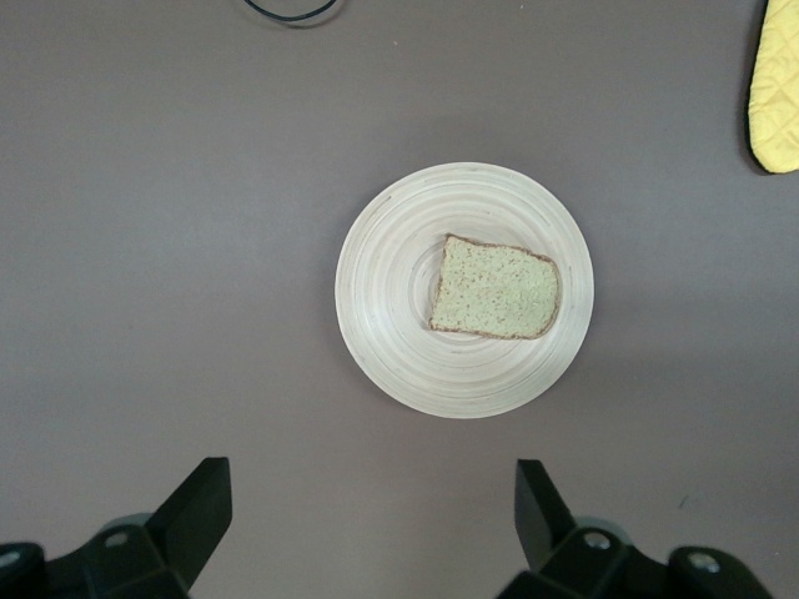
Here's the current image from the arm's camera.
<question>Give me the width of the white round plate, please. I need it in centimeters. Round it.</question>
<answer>30</answer>
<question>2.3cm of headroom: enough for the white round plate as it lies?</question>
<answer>No</answer>
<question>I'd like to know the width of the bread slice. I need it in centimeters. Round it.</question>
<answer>14</answer>
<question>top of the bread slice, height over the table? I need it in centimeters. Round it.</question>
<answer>4</answer>
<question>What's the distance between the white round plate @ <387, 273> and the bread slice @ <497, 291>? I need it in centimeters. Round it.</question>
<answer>13</answer>
